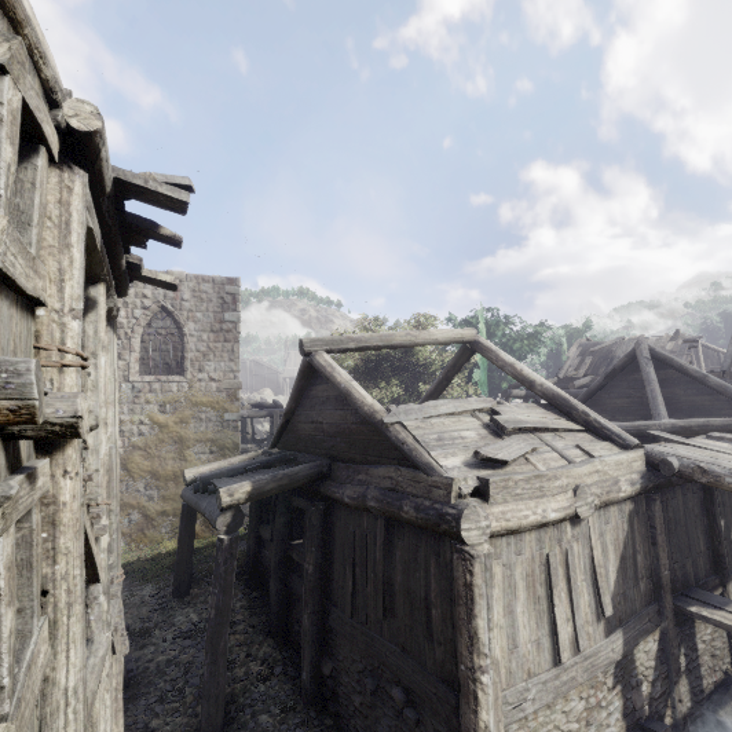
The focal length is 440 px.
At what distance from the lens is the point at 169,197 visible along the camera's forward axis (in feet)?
17.9

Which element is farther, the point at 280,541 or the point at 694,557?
the point at 280,541

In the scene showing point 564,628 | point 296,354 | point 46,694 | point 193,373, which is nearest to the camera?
point 46,694

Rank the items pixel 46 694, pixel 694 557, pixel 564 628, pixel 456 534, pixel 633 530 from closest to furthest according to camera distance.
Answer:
pixel 46 694 < pixel 456 534 < pixel 564 628 < pixel 633 530 < pixel 694 557

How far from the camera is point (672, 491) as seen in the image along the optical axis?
8850 mm

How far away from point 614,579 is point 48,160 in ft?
32.2

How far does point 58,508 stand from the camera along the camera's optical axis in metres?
3.89

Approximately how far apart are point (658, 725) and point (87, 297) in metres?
11.3

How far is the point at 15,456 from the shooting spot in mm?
3222

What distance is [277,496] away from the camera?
12.6 metres

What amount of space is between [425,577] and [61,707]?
4.47 m

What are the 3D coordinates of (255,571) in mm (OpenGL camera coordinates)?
(-3280, -6221, -13465)

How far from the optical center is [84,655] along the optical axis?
13.0 feet

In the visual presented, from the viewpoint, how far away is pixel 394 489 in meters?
7.55

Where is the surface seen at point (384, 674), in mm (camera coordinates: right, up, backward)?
(344, -5254, -7415)

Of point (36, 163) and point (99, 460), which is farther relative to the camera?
point (99, 460)

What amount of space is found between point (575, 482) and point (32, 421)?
7.62 metres

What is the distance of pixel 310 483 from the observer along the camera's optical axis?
34.6 ft

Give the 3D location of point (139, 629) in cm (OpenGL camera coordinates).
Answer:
(-564, -664, -1141)

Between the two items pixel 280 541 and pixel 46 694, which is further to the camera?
pixel 280 541

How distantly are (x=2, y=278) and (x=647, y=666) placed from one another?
419 inches

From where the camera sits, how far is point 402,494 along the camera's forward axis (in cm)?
732

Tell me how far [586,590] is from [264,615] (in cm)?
849
